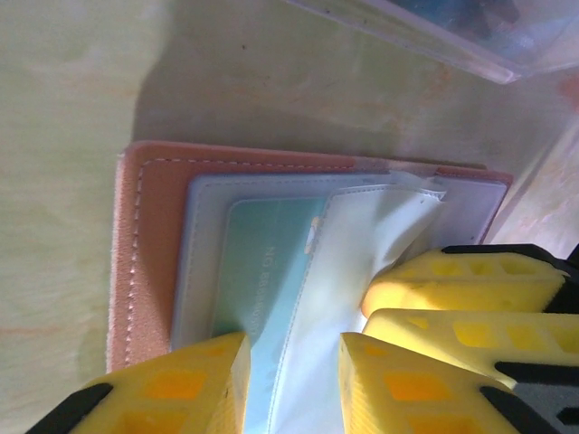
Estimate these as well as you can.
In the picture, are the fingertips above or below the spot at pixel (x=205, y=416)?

Above

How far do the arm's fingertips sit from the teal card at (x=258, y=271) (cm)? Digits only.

1.9

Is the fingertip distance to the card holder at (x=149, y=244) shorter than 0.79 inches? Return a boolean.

False

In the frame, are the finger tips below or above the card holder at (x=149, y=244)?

Below

